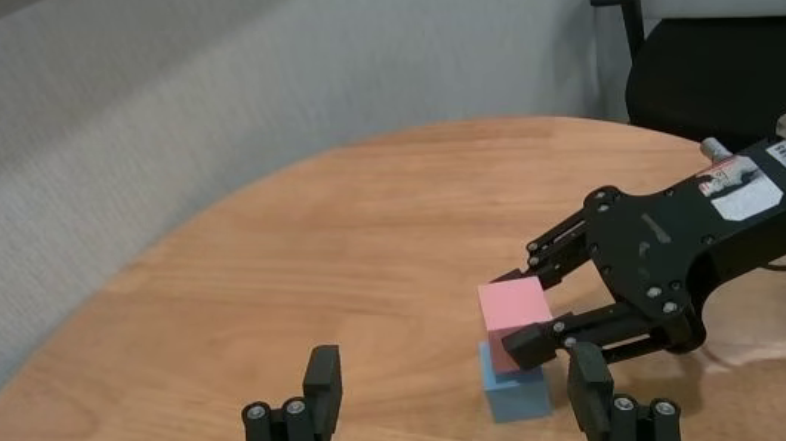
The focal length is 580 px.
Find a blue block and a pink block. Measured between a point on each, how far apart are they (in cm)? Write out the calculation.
Blue block: at (518, 395), depth ~ 28.4 cm
Pink block: at (511, 304), depth ~ 26.8 cm
Gap in the image plane ~ 4.8 cm
Depth gap = 28.4 - 26.8 = 1.6 cm
Straight-line distance = sqrt(gap in the image plane**2 + depth gap**2) = sqrt(4.8**2 + 1.6**2) = 5.1 cm
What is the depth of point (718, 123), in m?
0.968
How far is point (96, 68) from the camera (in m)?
0.456
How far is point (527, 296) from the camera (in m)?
0.270
